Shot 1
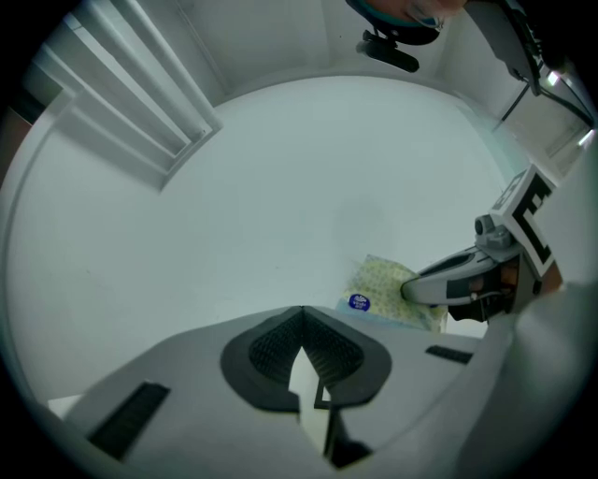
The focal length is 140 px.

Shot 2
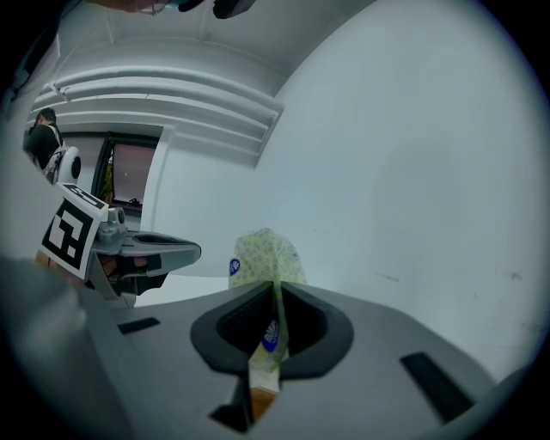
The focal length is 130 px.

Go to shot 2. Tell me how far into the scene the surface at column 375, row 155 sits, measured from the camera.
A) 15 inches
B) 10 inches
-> B) 10 inches
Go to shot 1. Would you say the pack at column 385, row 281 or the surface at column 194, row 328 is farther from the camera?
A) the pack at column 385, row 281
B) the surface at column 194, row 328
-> B) the surface at column 194, row 328
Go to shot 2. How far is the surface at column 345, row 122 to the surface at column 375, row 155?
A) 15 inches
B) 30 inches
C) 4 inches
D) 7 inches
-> D) 7 inches
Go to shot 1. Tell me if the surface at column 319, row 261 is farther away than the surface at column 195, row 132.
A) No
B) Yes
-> A) No
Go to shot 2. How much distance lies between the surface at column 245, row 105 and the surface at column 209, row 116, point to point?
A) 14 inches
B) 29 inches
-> A) 14 inches
